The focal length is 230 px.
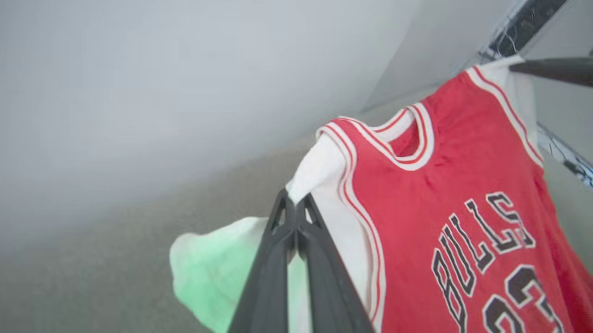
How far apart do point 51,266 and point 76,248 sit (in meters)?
0.020

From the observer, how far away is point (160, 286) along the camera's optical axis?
0.585 feet

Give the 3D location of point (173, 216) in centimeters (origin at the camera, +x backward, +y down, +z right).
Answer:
(-22.5, 5.5, -11.9)

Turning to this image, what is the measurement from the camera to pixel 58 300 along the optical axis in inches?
6.22

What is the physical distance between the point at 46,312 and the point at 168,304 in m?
0.085

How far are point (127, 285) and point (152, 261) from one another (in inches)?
0.90

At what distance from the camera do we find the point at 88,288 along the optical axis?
167mm

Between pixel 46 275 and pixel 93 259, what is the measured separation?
3.4 cm

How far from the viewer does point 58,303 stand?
0.157m

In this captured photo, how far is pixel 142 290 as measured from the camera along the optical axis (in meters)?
0.174

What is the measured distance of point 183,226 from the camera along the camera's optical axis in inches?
8.57

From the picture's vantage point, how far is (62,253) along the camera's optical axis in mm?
180

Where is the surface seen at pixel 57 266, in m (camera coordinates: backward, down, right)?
(-0.173, 0.085, -0.189)

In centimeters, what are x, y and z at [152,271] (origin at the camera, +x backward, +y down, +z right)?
(-18.4, 9.1, -11.7)

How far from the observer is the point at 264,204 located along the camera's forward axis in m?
0.267

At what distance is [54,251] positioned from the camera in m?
0.179
